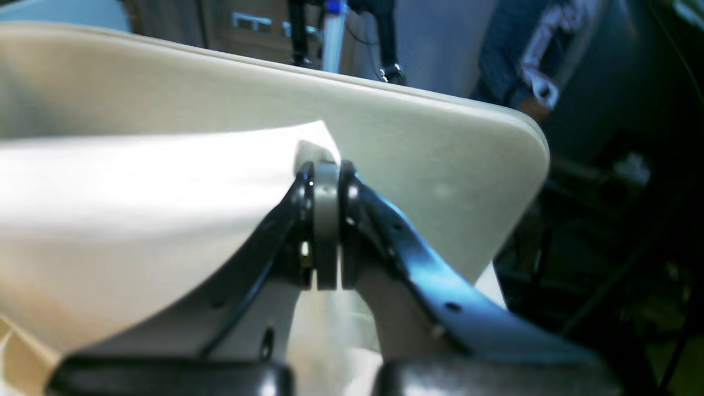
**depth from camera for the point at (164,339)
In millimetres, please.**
48 mm.

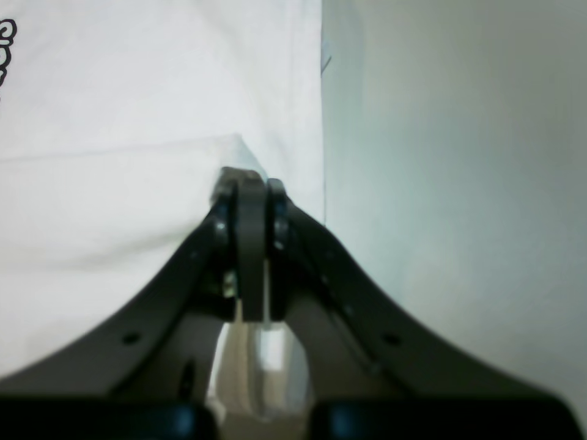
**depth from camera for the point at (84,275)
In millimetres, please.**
180 mm.

